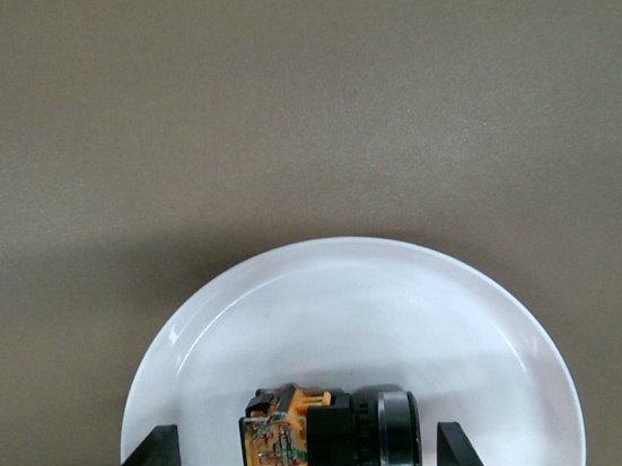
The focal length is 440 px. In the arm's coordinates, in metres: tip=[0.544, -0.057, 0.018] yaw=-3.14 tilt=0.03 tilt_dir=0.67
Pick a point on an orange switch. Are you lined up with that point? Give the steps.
Orange switch: pixel (329, 445)
Spot straight below the gripper: (308, 428)
Error right in the picture: about 0.008 m
Error up in the picture: about -0.006 m
Picture right, in the arm's axes = (cos(yaw), sin(yaw)) = (cos(-3.14), sin(-3.14)) = (-1.000, -0.002)
Picture up, in the arm's axes = (-sin(yaw), cos(yaw)) = (0.002, -1.000)
Move = error right * picture right + error up * picture up = 0.008 * (-1.000, -0.002) + (-0.006) * (0.002, -1.000) = (-0.008, 0.006) m
Target = tip + move = (0.544, -0.057) + (-0.008, 0.006) = (0.536, -0.051) m
Length of the move = sqrt((-0.008)^2 + 0.006^2) = 0.010 m
Lined up (within 0.02 m)? 0.010 < 0.02, so yes
